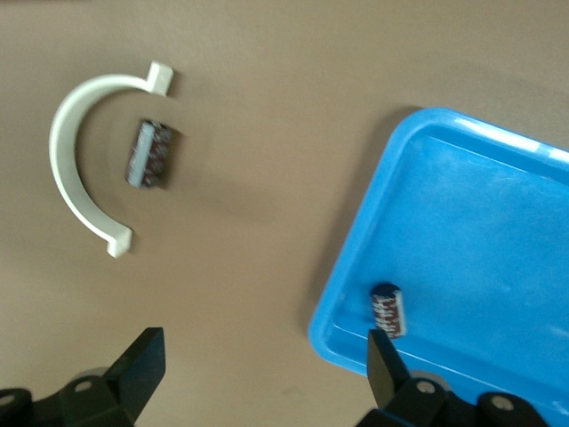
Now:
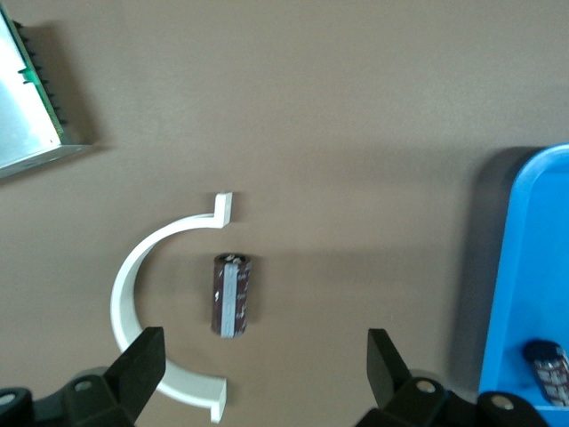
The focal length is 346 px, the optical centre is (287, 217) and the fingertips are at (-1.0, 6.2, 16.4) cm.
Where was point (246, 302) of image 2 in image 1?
[159, 164]
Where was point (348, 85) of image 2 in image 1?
[291, 4]
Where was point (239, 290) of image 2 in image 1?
[152, 149]
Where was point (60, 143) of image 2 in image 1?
out of view
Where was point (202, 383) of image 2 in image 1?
[111, 224]
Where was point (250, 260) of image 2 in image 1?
[170, 130]
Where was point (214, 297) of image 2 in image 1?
[132, 150]
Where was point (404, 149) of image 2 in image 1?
[325, 79]
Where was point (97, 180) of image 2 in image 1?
[68, 23]
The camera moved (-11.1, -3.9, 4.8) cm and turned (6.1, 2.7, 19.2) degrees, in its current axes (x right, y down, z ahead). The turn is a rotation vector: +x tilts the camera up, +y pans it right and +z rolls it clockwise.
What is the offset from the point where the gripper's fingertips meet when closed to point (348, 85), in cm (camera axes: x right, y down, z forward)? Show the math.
Match in image 1: (291, 4)
Lens distortion: small
Corrected for the turn = (291, 4) rotated by (-6.1, -2.7, -19.2) degrees = (214, 63)
Shift in x = 214 - 348 = -134 px
Pixels from centre = 214 - 287 = -73 px
Depth = (focal length × move right - pixels from centre × move ahead) / shift = (346 × (-11.1) - (-73) × 4.8) / (-134) = (-3840.6 - (-350.4)) / (-134) = -3490.2 / (-134) = 26.0 cm
Right of the camera = (x - centre x) × depth / focal length = (348 - 287) × 26.0 / 346 = 4.6 cm
Down from the camera = (y - centre y) × depth / focal length = (85 - 217) × 26.0 / 346 = -9.9 cm
From the fingertips = (right, down, depth) - fingertips = (4.6, -9.9, 26.0) - (-1.0, 6.2, 16.4) = (5.6, -16.1, 9.6) cm
If I closed now, would that point be between the fingertips? no
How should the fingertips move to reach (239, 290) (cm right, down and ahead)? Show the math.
Match in image 1: (152, 149)
Lens distortion: small
Corrected for the turn = (152, 149) rotated by (-6.1, -2.7, -19.2) degrees = (125, 236)
Shift in x = 125 - 239 = -114 px
Pixels from centre = 125 - 287 = -162 px
Depth = (focal length × move right - pixels from centre × move ahead) / shift = (346 × (-11.1) - (-162) × 4.8) / (-114) = (-3840.6 - (-777.6)) / (-114) = -3063 / (-114) = 26.9 cm
Right of the camera = (x - centre x) × depth / focal length = (239 - 287) × 26.9 / 346 = -3.7 cm
Down from the camera = (y - centre y) × depth / focal length = (290 - 217) × 26.9 / 346 = 5.7 cm
From the fingertips = (right, down, depth) - fingertips = (-3.7, 5.7, 26.9) - (-1.0, 6.2, 16.4) = (-2.7, -0.5, 10.5) cm
If I closed now, would that point be between the fingertips? no
